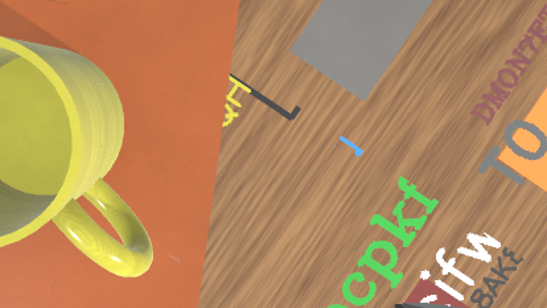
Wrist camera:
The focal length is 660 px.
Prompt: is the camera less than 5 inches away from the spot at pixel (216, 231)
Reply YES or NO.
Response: NO

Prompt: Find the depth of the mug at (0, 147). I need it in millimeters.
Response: About 277 millimeters

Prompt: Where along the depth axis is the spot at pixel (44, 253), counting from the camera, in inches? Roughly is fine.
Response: About 11 inches

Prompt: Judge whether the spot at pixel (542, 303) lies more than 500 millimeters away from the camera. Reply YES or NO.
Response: NO

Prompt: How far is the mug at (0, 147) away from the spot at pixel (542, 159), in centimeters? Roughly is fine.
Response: About 24 centimeters

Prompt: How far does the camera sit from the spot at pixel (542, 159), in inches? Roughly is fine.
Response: About 12 inches

